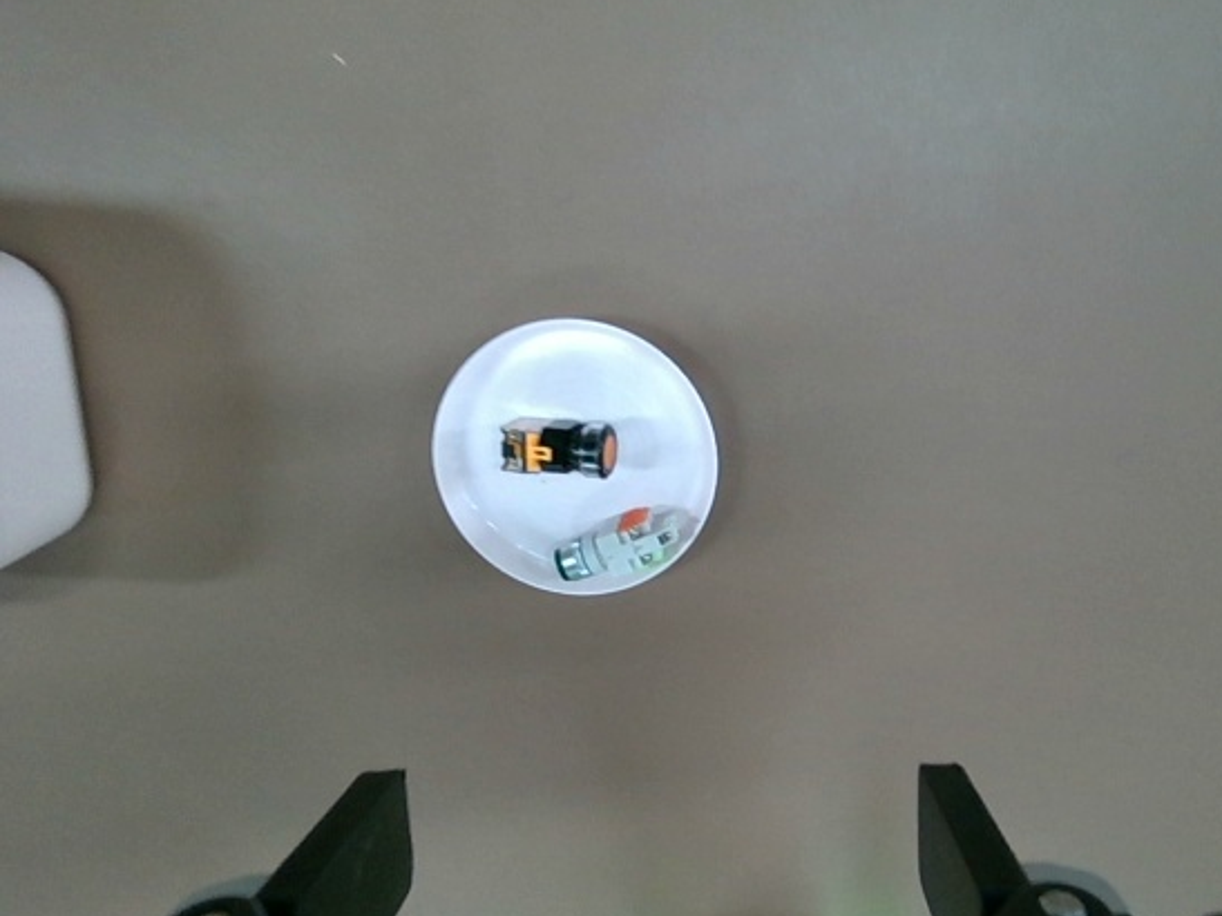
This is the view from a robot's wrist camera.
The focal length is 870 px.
Test: the switch at pixel [555, 447] width greater than 9 cm? (Y/N) N
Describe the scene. A round white dish sits on a plain grey-brown surface, holding two small switch-like parts. One part is black with orange and yellow details, and the other is pale with a silver end and a red-orange piece. Part of a white object shows at the left edge, and two dark gripper fingers show at the bottom.
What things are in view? A round white dish, two small switch-like parts, part of a white object and two dark gripper fingers.
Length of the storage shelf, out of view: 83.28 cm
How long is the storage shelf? 83.28 cm
In the real world, how long is the switch at pixel [555, 447]? about 7.2 cm
